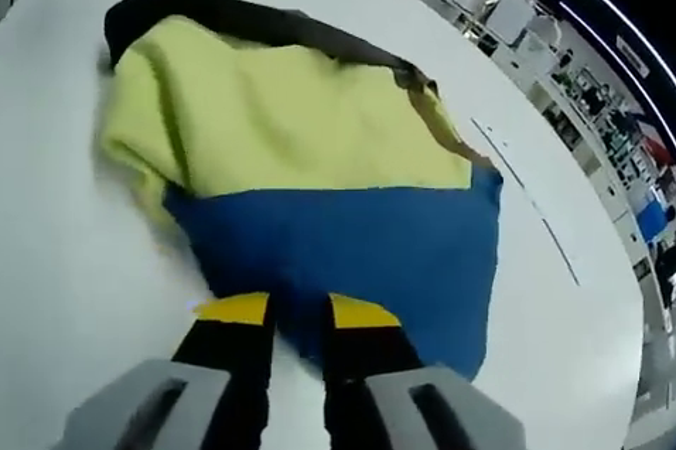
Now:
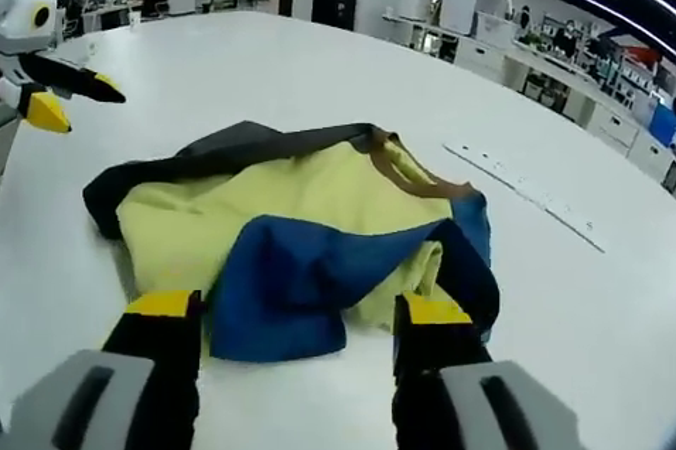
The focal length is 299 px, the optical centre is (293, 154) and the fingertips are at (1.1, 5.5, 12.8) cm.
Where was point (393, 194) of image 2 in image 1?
[424, 137]
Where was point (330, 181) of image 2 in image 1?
[367, 99]
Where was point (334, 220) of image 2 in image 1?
[365, 138]
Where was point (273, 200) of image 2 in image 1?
[308, 92]
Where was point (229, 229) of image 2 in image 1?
[252, 102]
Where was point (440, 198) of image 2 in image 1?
[465, 158]
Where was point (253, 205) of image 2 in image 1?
[287, 88]
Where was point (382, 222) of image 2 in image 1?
[409, 161]
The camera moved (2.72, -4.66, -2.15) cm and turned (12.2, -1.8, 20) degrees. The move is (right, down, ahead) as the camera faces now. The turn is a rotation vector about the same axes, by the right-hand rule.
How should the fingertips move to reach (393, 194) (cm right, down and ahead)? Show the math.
Match in image 1: (424, 137)
Lens distortion: too large to triangulate
Depth: about 28.7 cm
Right of the camera: about 10.1 cm
Down from the camera: about 4.0 cm
From the fingertips = (right, down, depth) - fingertips = (10.1, 4.0, 28.7) - (1.1, 5.5, 12.8) = (9.0, -1.5, 15.9) cm
Between the fingers? no
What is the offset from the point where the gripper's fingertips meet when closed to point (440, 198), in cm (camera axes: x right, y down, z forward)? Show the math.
Match in image 1: (465, 158)
Lens distortion: too large to triangulate
Depth: about 27.8 cm
Right of the camera: about 15.1 cm
Down from the camera: about 4.5 cm
From the fingertips = (right, down, depth) - fingertips = (15.1, 4.5, 27.8) - (1.1, 5.5, 12.8) = (14.0, -1.0, 15.0) cm
Between the fingers? no
